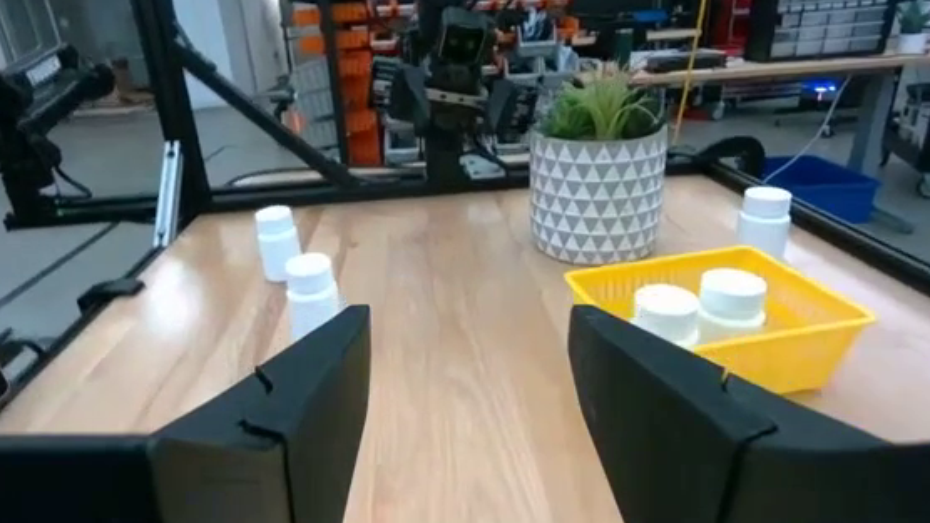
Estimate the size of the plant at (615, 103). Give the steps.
Actual size ~ 9.3 cm
Endpoints: (552, 103), (653, 103)
Size in pixels = 653 - 552 = 101 px
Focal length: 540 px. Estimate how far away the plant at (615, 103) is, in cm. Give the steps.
Distance from the camera = focal length * actual size / size in pixels = 540 * 9.3 / 101 = 49.7 cm
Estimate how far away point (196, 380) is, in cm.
41.2
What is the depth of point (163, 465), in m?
0.04
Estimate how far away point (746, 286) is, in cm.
33.4
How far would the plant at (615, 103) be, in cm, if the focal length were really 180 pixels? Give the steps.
Distance from the camera = focal length * actual size / size in pixels = 180 * 9.3 / 101 = 16.6 cm
